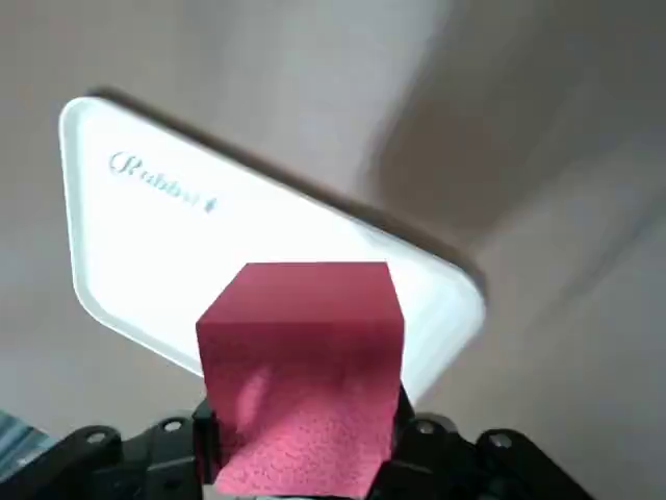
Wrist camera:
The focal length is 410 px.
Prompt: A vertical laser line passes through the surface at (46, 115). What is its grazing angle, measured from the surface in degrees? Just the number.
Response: 90

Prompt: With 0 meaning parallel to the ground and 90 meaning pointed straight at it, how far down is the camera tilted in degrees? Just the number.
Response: 55

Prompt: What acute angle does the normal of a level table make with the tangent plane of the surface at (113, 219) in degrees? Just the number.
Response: 89

